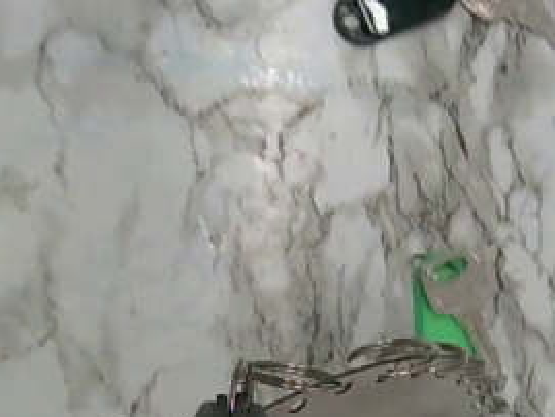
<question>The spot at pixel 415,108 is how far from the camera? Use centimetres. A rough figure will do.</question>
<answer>31 cm</answer>
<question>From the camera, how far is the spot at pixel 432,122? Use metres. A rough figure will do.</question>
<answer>0.31 m</answer>
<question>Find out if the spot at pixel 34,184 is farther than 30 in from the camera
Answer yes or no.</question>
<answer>no</answer>
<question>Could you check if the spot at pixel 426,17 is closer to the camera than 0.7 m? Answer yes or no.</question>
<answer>yes</answer>
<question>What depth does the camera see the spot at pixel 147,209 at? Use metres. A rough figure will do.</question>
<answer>0.29 m</answer>
